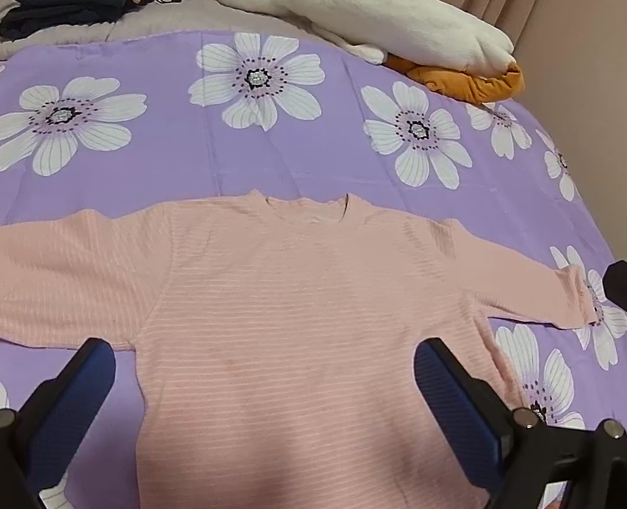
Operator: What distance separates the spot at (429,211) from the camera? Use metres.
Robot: approx. 0.505 metres
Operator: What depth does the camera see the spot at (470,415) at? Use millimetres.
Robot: approx. 77 millimetres
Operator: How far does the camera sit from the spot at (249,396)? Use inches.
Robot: approx. 10.2 inches
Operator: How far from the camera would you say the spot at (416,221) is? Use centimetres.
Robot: approx. 47.2 centimetres
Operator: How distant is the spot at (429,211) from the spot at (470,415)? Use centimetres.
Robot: approx. 45.8 centimetres
